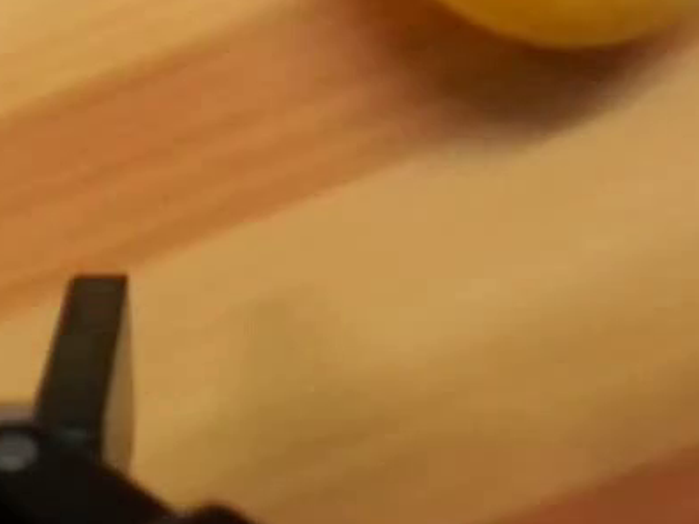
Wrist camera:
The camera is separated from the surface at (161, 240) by 20.5 cm.
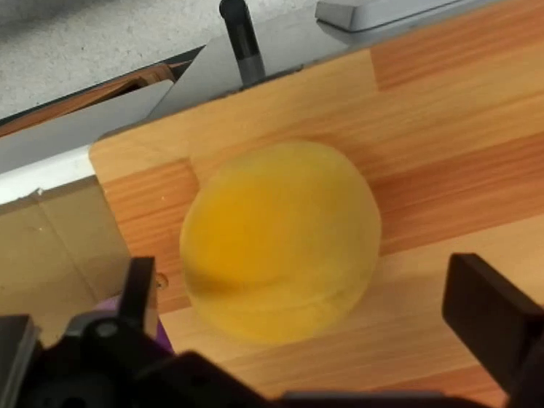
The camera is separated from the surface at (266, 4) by 75.0 cm.
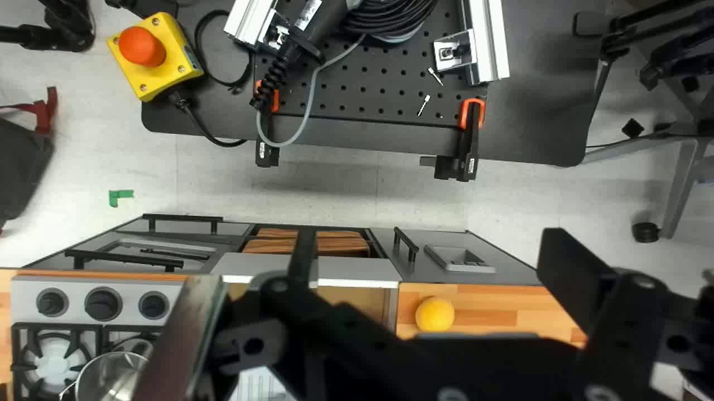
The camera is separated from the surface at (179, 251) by 96.3 cm.
